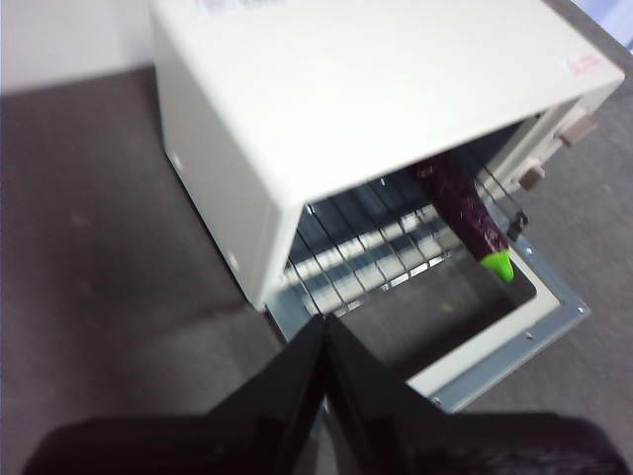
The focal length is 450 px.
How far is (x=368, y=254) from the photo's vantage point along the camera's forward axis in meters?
0.454

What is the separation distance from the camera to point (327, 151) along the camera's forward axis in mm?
283

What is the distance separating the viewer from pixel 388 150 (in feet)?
0.965

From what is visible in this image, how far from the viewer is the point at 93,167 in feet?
1.590

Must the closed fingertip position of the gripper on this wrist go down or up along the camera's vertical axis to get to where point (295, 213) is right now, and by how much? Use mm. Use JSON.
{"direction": "up", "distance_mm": 45}

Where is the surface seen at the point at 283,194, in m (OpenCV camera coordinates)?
(-0.024, -0.025, 0.262)

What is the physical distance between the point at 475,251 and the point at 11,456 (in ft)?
1.351

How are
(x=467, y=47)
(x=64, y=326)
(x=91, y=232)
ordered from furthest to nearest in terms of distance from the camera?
1. (x=91, y=232)
2. (x=64, y=326)
3. (x=467, y=47)

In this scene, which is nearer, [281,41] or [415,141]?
[415,141]

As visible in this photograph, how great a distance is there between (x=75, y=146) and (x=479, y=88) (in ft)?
1.371

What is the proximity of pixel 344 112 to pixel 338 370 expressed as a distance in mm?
237

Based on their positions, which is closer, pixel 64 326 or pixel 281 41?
pixel 281 41

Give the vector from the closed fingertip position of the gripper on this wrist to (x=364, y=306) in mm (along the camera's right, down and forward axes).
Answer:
(41, 41, 344)

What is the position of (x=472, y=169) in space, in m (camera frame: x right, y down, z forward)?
(0.166, -0.077, 0.504)

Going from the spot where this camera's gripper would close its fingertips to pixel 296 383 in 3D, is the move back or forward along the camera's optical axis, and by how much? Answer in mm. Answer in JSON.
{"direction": "back", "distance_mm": 34}

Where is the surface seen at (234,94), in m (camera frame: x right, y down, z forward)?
(-0.058, -0.094, 0.293)

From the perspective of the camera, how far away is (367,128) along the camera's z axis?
0.301 m

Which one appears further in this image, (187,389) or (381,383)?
(187,389)

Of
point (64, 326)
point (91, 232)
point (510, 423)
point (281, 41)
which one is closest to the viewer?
point (510, 423)

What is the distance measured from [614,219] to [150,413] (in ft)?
1.986

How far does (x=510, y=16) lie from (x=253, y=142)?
11.48 inches

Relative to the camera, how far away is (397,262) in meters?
0.460

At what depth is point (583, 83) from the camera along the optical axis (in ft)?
1.245

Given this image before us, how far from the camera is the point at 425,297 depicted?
19.12 inches

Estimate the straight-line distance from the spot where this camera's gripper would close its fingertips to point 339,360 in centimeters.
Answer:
2.5

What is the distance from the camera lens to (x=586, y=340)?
49.9 cm

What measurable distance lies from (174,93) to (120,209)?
0.169 metres
